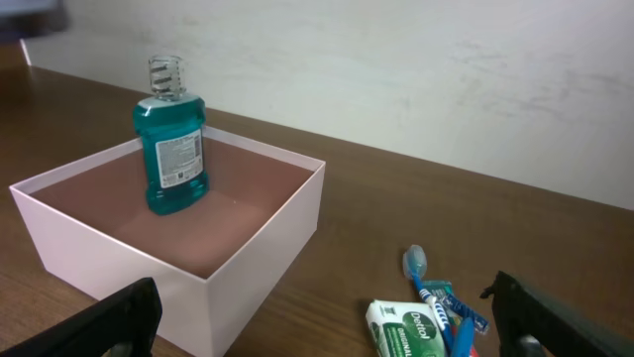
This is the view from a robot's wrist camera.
Relative to my fingers, the teal mouthwash bottle at pixel (168, 114) is on my left.
Measured left/right from the fingertips, the blue toothbrush at pixel (414, 259) sits 102 mm right.
Ignoring sideways offset, the teal mouthwash bottle at pixel (168, 114) is ahead of the fingertips along the approach axis by 248 mm.
